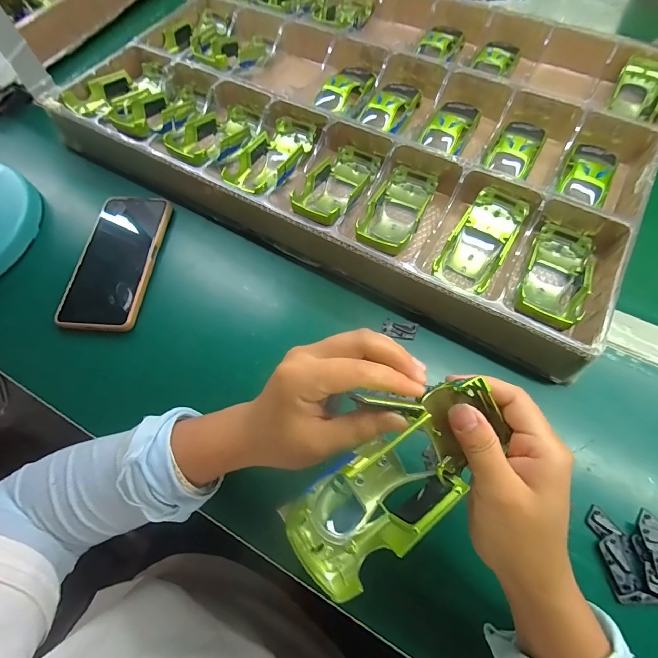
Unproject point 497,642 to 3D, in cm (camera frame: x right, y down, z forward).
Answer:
(10.8, 20.1, 22.3)

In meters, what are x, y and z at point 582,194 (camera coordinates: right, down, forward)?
(0.268, -0.142, 0.368)

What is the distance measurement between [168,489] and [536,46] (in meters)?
0.668

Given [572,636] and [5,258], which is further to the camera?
[5,258]

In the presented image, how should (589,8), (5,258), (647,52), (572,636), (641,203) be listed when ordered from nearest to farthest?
(572,636) → (641,203) → (5,258) → (647,52) → (589,8)

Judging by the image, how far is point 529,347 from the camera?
0.975 feet

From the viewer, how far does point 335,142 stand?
16.05 inches

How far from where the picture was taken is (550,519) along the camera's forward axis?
6.99 inches

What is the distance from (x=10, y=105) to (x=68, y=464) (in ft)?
1.821

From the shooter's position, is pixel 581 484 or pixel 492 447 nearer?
pixel 492 447

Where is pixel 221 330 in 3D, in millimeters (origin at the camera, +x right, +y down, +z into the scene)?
(-108, 1, 351)

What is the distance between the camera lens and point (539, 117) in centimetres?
42.5

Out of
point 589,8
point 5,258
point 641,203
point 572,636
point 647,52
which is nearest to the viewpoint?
point 572,636

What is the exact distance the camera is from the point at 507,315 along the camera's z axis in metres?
0.289

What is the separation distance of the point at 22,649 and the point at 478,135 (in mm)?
611

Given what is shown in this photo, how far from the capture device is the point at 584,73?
45.8 cm

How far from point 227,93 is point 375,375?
43.9 cm

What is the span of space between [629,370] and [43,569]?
472 millimetres

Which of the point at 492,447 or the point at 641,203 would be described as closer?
the point at 492,447

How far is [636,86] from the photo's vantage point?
450 mm

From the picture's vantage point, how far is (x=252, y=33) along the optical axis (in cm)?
52.0

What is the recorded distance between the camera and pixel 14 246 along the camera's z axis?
1.238 ft

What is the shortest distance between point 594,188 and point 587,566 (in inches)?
13.76
